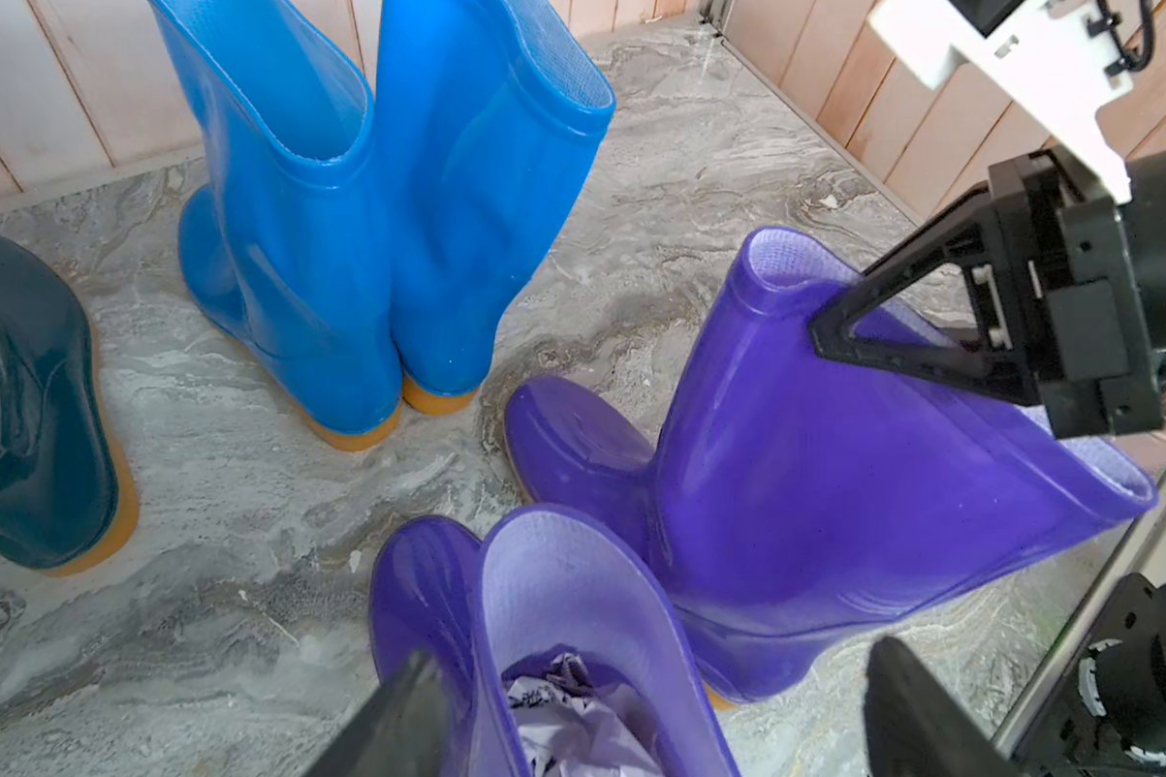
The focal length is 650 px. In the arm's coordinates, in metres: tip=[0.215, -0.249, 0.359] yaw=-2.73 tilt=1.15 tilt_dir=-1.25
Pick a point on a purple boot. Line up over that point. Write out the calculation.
Purple boot: pixel (836, 493)
Spot straight below the gripper: (559, 774)
Gap right in the picture ≈ 0.106 m
Gap up in the picture ≈ 0.092 m
Picture right, in the arm's axes = (cos(yaw), sin(yaw)) = (cos(-2.73), sin(-2.73)) = (-0.916, -0.400)
Picture up, in the arm's axes = (-sin(yaw), cos(yaw)) = (0.400, -0.916)
Move = gap right × picture right + gap up × picture up = 0.106 × (-0.916, -0.400) + 0.092 × (0.400, -0.916) = (-0.060, -0.127) m
Target = tip + move = (0.215, -0.249) + (-0.060, -0.127) = (0.155, -0.376) m
Distance to move = √((-0.060)² + (-0.127)²) = 0.140 m
Lined up before moving (within 0.02 m)? 0.140 ≥ 0.02, so no
